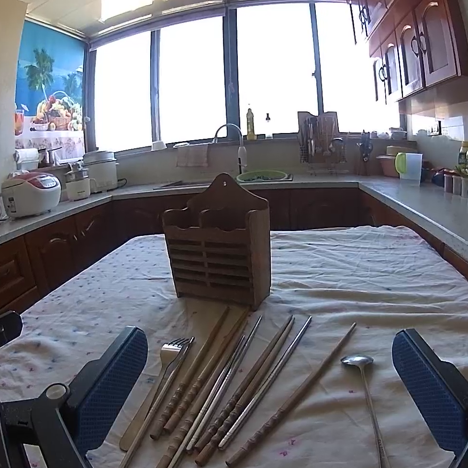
In the real world, how wide is the wooden utensil holder?
[1] 15.9 cm
[2] 24.9 cm
1
need distance the metal spoon at (372, 413) to the fork at (161, 376)
[1] 33.9 cm
[2] 21.1 cm
2
